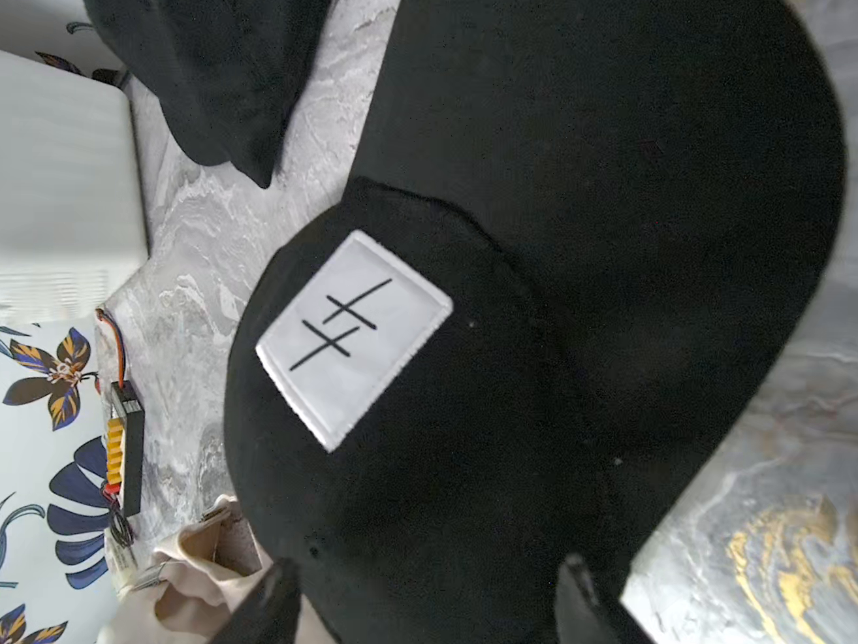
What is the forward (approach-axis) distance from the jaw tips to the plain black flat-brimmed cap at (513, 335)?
Approximately 44 millimeters.
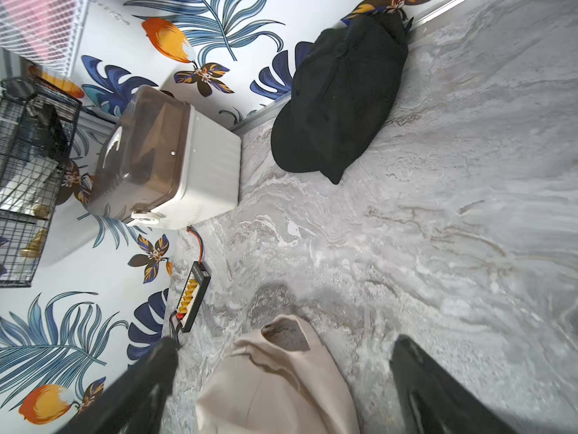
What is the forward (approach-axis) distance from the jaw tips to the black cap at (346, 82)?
Approximately 257 millimeters.
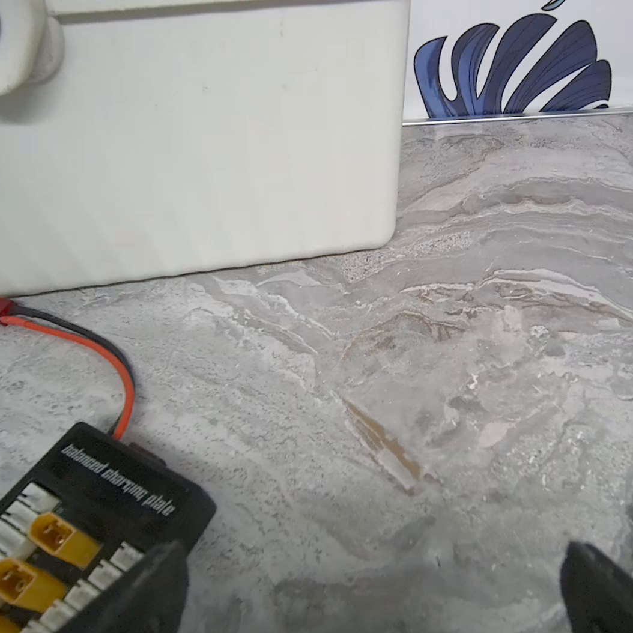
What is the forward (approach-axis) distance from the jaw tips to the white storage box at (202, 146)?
Approximately 137 millimeters.
